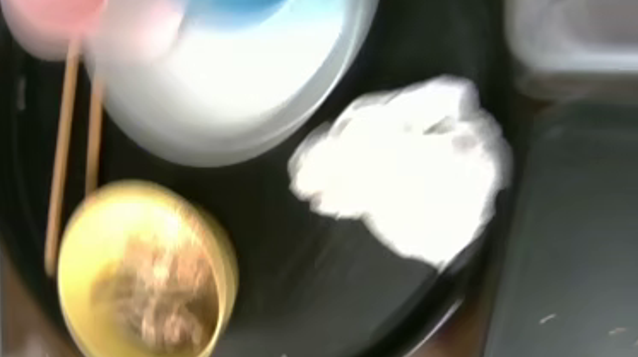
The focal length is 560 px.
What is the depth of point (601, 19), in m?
0.265
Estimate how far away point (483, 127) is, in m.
0.285
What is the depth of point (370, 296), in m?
0.333
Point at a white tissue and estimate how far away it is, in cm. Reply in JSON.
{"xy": [402, 168], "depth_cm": 28.9}
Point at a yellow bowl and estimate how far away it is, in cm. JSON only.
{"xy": [132, 207], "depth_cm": 34.3}
